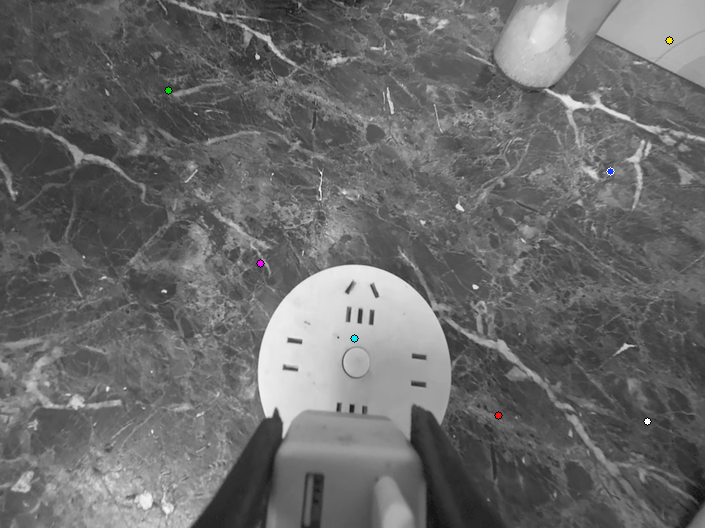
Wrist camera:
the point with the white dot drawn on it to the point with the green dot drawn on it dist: 39.9 cm
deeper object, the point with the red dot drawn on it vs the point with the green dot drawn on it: the point with the green dot drawn on it
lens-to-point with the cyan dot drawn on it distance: 15.8 cm
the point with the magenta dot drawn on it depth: 19.6 cm
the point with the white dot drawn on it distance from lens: 18.5 cm
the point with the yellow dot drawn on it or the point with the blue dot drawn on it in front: the point with the blue dot drawn on it
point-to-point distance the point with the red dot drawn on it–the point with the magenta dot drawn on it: 17.2 cm
